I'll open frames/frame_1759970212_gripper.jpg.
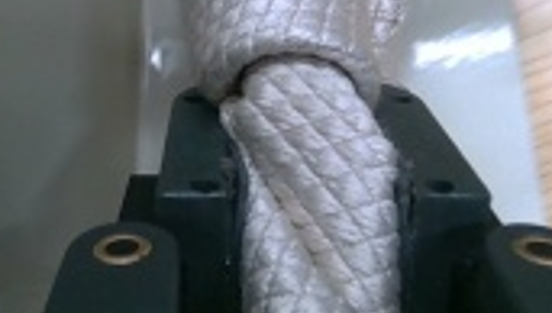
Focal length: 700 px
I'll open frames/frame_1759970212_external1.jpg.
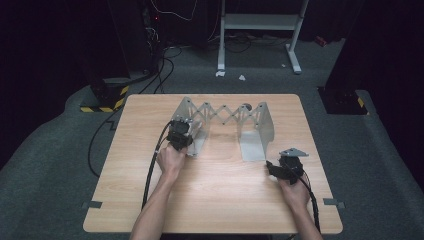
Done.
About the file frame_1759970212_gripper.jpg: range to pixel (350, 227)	8.2 cm.
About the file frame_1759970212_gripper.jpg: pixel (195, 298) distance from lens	8.0 cm.
